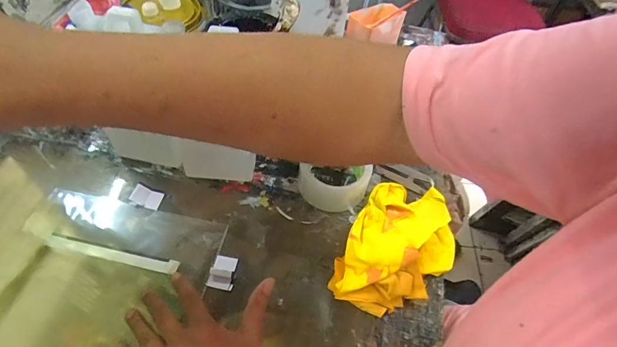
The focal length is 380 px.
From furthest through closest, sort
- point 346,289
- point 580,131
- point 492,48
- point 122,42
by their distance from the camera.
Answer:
point 346,289, point 492,48, point 580,131, point 122,42

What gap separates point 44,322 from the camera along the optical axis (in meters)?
0.417

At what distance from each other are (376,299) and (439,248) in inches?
4.35

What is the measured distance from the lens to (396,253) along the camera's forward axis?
44.3 cm

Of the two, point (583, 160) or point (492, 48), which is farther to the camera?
point (492, 48)

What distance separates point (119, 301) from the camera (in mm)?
436

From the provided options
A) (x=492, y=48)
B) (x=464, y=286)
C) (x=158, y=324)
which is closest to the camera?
(x=492, y=48)

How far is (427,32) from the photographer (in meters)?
0.785

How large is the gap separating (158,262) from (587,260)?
1.391 feet

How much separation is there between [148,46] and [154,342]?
30.5 centimetres

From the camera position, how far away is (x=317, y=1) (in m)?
0.486

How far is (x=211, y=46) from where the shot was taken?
204 mm

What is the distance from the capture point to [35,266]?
452 mm

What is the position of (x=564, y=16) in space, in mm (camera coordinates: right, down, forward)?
(1321, -807, 1966)

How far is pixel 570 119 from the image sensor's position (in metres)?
0.208

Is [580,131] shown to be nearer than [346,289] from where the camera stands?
Yes

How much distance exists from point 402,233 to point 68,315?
39.3cm

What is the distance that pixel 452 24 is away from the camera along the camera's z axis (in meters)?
1.784

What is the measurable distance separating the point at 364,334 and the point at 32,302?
1.229ft

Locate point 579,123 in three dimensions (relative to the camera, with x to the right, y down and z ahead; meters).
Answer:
(0.147, -0.027, 0.207)

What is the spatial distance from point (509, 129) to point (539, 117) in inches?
0.62

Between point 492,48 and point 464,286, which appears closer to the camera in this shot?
point 492,48

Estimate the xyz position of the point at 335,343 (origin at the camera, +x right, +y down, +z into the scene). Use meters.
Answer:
(0.030, 0.190, 0.427)
